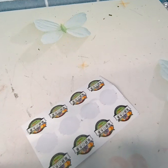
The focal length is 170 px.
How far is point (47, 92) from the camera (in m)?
0.23
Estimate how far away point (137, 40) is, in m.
0.29
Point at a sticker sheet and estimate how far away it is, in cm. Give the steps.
Location: (80, 128)
Opposite edges: (37, 156), (121, 92)
Span in the image = sqrt((121 - 37)**2 + (156 - 92)**2) = 106 px
Real span ~ 12.4 cm
Depth = focal length * real span / span in the image = 170 * 12.4 / 106 = 19.9 cm
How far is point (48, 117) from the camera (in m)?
0.20
